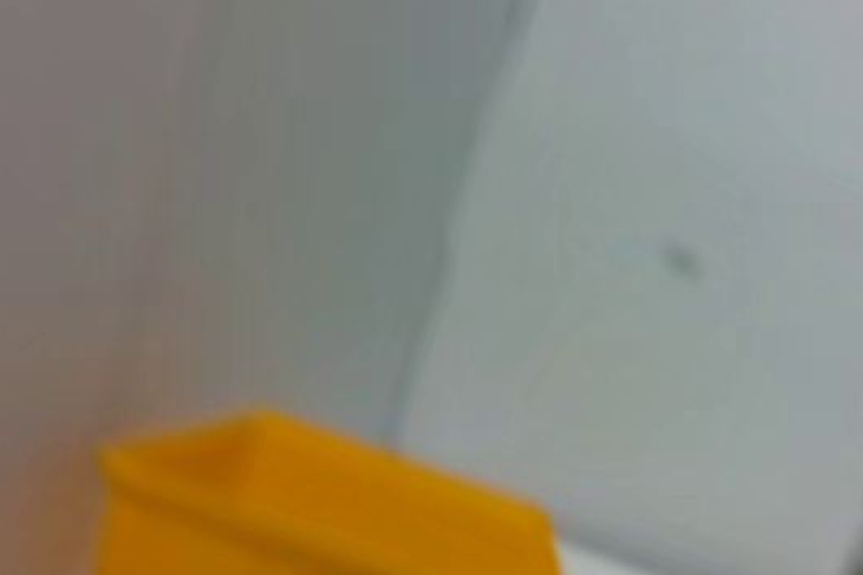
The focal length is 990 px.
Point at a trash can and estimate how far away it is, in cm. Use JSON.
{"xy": [331, 543], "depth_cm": 41.5}
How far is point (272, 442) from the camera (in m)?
0.568
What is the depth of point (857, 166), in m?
0.776
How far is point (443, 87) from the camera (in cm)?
77.1
